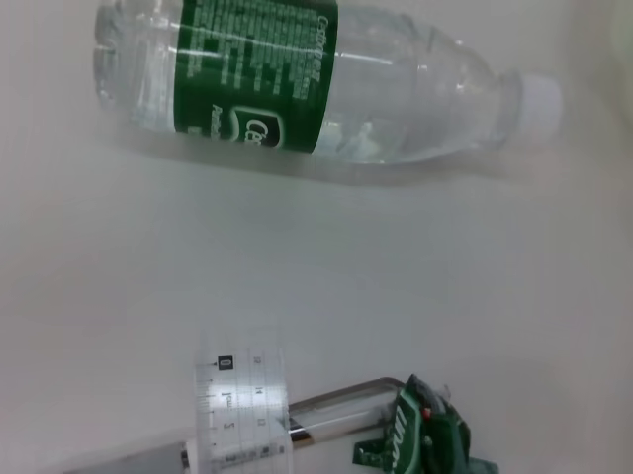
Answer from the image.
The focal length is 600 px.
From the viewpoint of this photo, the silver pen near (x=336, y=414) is 21 cm away.
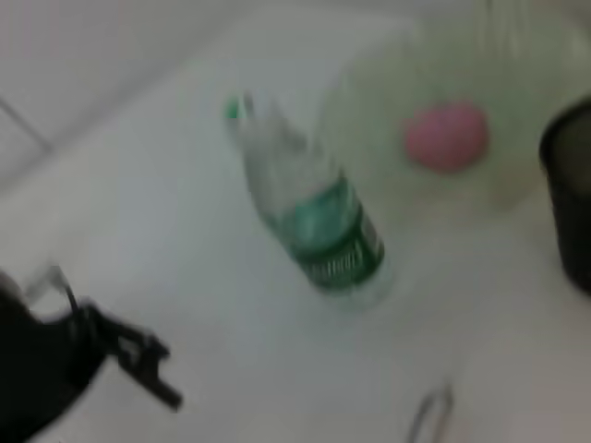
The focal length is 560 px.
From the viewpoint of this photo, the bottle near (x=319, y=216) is 32 cm away.
